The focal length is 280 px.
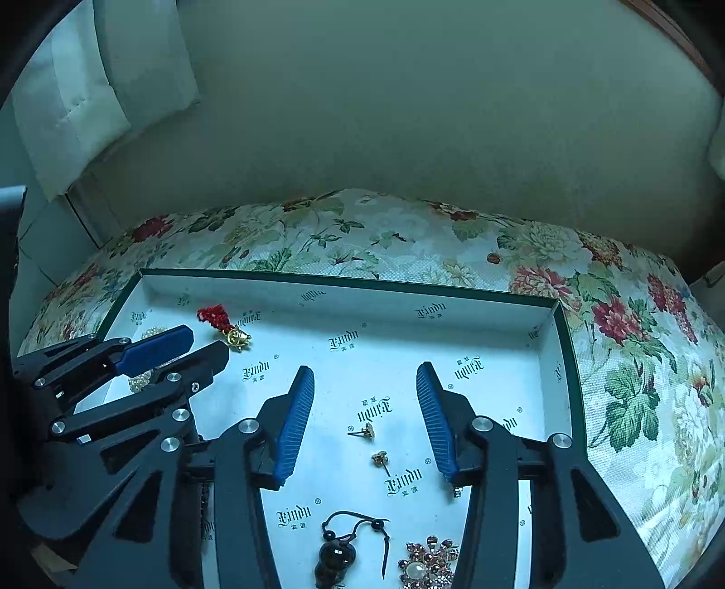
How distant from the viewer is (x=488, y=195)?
320mm

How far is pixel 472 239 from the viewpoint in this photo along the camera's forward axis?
0.780 ft

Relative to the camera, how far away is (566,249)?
236 millimetres

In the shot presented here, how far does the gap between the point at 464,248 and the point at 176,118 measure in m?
0.425

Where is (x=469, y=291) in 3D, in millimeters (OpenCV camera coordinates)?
(58, -7, 148)

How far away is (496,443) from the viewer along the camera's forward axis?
0.216 ft

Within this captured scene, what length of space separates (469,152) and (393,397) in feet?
0.957

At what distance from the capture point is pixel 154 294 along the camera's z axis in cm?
20.5

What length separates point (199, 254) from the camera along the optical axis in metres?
0.274

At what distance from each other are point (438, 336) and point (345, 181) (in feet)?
0.855

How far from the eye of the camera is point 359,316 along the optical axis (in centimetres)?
17.4

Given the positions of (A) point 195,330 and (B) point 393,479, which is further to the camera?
(A) point 195,330

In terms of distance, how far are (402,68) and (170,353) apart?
1.094 ft

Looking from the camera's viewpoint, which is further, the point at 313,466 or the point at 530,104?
the point at 530,104

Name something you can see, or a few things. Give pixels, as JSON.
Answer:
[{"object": "cord", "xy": [387, 547]}, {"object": "pearl-centred brooch", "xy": [426, 564]}]

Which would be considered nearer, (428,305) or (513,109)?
(428,305)

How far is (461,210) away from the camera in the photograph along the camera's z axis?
276 millimetres

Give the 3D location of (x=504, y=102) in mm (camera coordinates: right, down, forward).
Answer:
(157, -227, 223)
